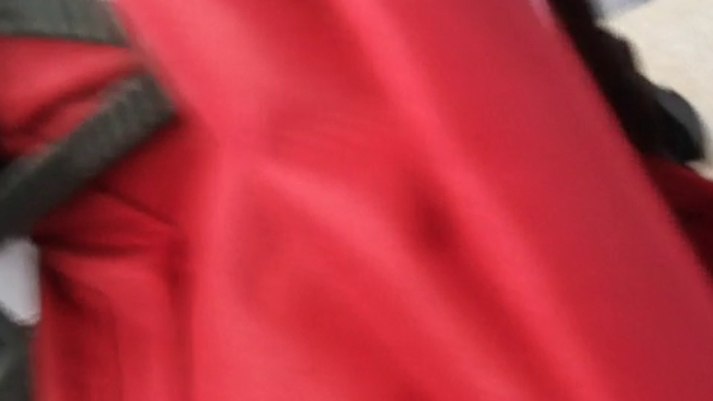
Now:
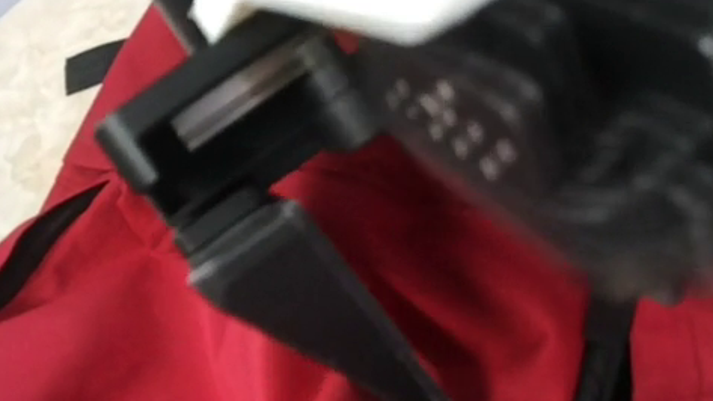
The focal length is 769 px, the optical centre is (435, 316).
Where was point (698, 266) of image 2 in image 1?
moved
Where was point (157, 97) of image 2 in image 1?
moved
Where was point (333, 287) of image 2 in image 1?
moved
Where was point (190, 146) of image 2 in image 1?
moved
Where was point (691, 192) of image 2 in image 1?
moved
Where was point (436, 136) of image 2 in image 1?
moved
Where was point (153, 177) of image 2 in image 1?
moved
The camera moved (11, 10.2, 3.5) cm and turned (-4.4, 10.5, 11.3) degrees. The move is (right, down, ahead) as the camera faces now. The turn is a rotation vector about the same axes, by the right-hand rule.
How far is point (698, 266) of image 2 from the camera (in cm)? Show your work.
Same point in image 1: it moved, so can't triangulate
Estimated depth ≈ 6.0 cm
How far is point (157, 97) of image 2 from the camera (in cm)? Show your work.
Same point in image 1: it moved, so can't triangulate
Estimated depth ≈ 10.9 cm
